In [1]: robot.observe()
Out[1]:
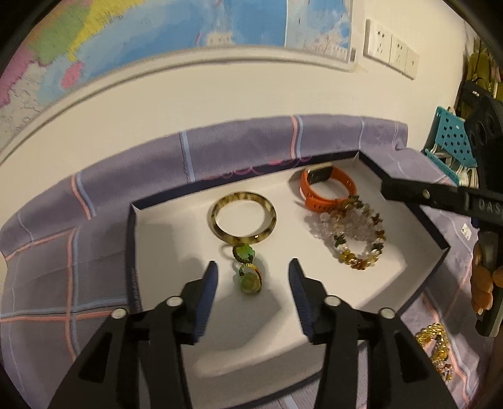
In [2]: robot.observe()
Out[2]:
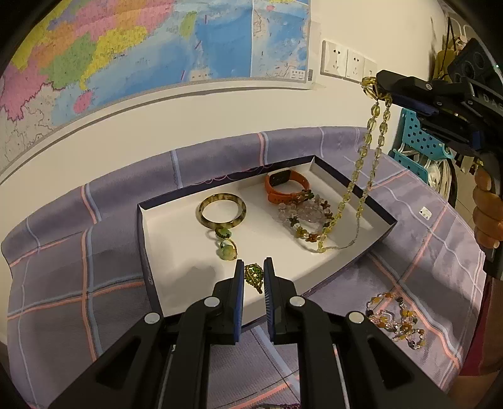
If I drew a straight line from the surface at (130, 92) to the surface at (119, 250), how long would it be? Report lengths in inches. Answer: 8.9 inches
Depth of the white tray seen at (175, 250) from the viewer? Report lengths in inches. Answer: 8.2 inches
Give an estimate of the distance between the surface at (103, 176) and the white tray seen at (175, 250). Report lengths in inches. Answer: 7.8 inches
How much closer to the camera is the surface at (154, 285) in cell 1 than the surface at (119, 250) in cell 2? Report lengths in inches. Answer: 2.3 inches
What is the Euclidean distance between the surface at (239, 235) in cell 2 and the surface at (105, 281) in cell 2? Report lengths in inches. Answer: 6.9 inches
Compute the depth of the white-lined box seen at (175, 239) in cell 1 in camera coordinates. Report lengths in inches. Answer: 6.7 inches
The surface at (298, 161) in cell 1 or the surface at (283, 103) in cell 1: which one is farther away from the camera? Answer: the surface at (283, 103) in cell 1
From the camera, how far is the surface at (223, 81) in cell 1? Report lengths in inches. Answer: 8.0 inches
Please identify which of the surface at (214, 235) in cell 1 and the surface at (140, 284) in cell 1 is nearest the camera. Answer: the surface at (140, 284) in cell 1
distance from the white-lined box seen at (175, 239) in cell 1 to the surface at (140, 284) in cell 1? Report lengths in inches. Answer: 2.1 inches
